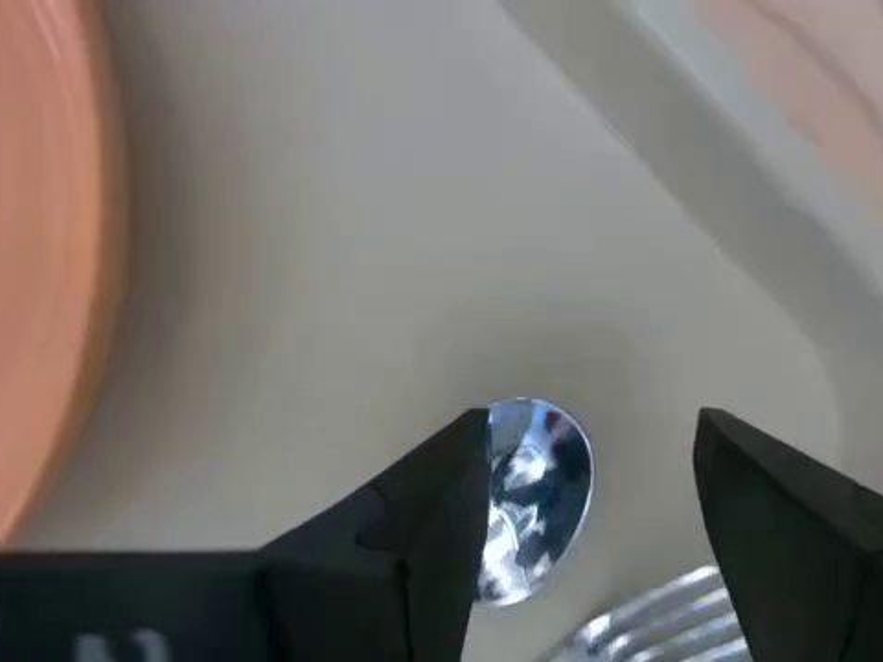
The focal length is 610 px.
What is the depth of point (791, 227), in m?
0.130
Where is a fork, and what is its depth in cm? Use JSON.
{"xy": [665, 616], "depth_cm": 14.3}
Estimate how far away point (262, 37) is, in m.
0.133
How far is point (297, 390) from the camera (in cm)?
14.0
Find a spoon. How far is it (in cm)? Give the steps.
Location: (528, 495)
Endpoints: (532, 593), (544, 401)
Span in the image = √((544 - 532)² + (593 - 401)²) = 192 px
Real span ≈ 4.6 cm
Distance = focal length · real span / span in the image = 610 · 4.6 / 192 = 14.6 cm
